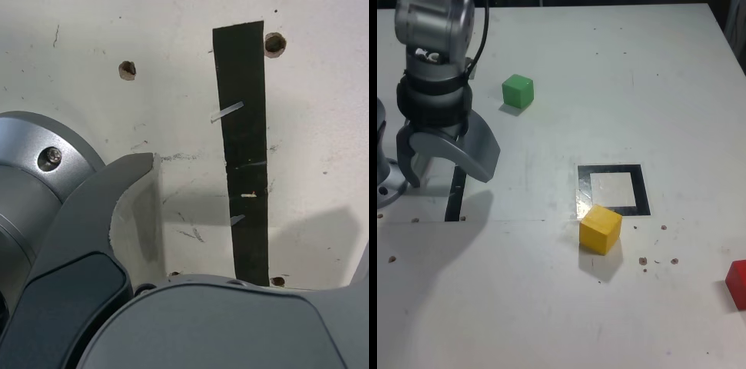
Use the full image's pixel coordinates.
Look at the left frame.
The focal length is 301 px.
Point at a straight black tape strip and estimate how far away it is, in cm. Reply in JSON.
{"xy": [245, 154], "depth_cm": 14.9}
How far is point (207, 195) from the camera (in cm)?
16.7
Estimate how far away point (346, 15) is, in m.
0.111
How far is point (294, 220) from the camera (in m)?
0.161
